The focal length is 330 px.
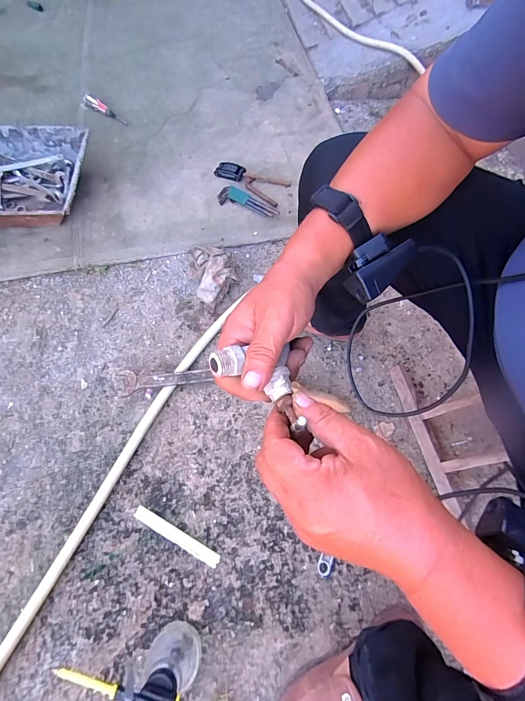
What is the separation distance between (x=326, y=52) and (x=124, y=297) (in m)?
1.165

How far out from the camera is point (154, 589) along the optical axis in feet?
2.057

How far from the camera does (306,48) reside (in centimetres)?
112.2

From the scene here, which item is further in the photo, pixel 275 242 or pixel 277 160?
pixel 277 160

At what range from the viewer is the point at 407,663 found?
1.520 ft

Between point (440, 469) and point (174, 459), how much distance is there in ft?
1.720

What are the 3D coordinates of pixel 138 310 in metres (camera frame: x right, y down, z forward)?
(-0.294, -0.101, 0.793)

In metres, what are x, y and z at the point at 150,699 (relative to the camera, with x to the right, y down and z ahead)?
(-0.137, 0.421, 0.475)

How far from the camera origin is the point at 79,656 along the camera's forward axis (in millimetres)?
590

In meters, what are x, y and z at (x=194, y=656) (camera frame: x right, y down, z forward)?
(-0.106, 0.471, 0.597)

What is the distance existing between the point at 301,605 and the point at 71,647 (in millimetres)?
368

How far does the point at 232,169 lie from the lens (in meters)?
0.896

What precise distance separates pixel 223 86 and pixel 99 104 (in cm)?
41.4

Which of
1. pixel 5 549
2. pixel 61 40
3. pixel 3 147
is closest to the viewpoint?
pixel 5 549

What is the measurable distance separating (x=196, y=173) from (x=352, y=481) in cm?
94.0

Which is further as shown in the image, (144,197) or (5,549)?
(144,197)

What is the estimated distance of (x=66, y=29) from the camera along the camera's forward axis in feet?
3.518

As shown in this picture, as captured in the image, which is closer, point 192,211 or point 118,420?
point 118,420

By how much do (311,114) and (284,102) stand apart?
0.340 ft

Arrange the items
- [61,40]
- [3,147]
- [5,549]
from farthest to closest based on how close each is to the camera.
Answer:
[61,40], [3,147], [5,549]

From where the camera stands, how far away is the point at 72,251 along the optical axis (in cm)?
80.6

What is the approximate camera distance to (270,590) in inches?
25.24

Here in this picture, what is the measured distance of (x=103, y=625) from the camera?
1.988 feet
